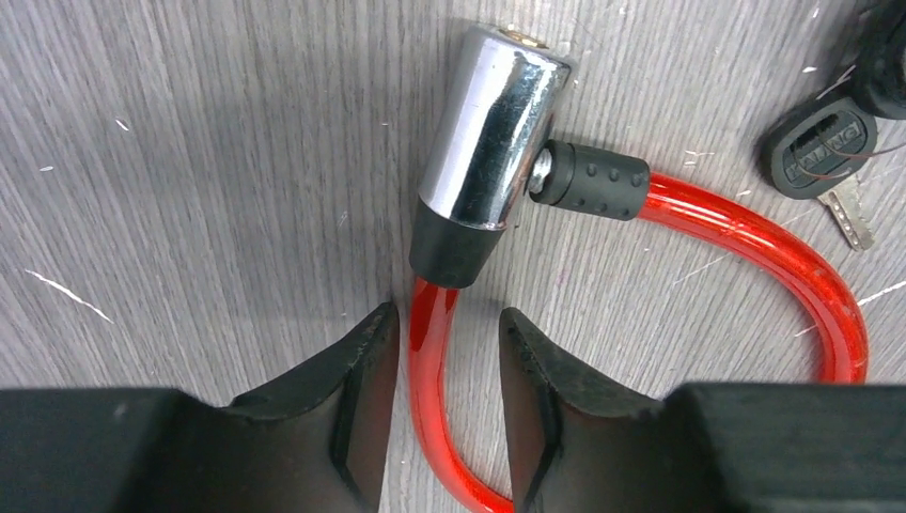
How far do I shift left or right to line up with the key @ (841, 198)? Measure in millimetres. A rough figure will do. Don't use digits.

One hundred twenty millimetres to the right.

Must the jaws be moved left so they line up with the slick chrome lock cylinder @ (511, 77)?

No.

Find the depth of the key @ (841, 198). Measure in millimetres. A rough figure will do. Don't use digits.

One hundred thirty-eight millimetres.

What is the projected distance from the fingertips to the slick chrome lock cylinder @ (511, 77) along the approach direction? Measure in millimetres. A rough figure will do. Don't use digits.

Six millimetres.

